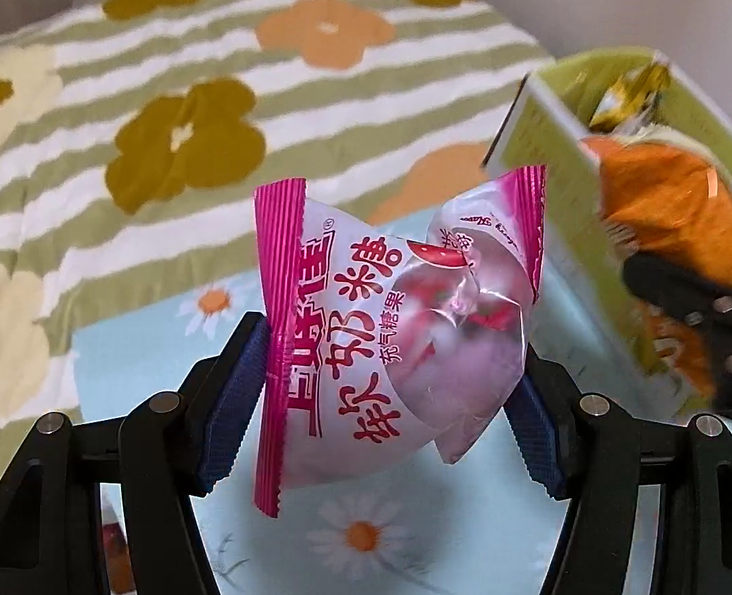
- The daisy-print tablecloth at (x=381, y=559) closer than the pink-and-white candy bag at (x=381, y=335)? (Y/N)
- N.
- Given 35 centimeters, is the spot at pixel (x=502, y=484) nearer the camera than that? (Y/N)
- Y.
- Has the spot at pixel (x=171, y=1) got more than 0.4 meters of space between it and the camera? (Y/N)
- Y.
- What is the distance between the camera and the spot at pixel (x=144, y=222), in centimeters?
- 48.4 centimeters.
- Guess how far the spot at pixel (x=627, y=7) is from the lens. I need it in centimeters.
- 67.4 centimeters.
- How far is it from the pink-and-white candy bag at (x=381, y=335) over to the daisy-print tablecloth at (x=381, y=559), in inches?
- 8.1 inches.
